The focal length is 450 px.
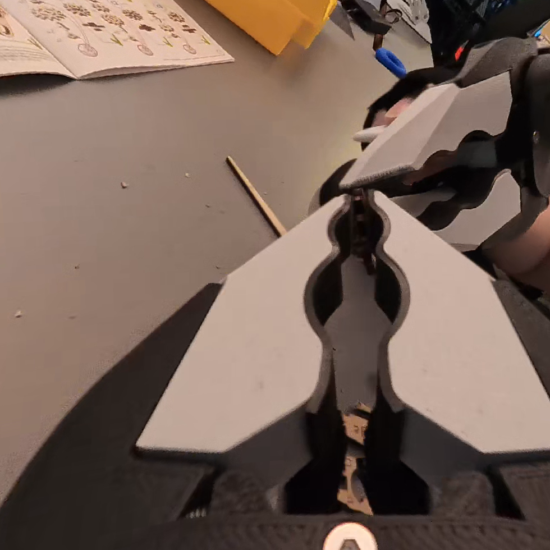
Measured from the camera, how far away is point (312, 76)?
458mm

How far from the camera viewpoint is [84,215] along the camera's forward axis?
0.217 m

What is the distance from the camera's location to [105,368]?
0.184 metres

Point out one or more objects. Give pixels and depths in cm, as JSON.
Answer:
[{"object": "thin wooden stick", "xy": [254, 195], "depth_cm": 28.2}]

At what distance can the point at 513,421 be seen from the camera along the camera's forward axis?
6.4cm

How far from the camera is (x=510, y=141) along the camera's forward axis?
20.0cm

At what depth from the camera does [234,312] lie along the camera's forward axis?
9.3cm

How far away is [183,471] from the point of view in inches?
2.69

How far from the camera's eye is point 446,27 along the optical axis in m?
1.804
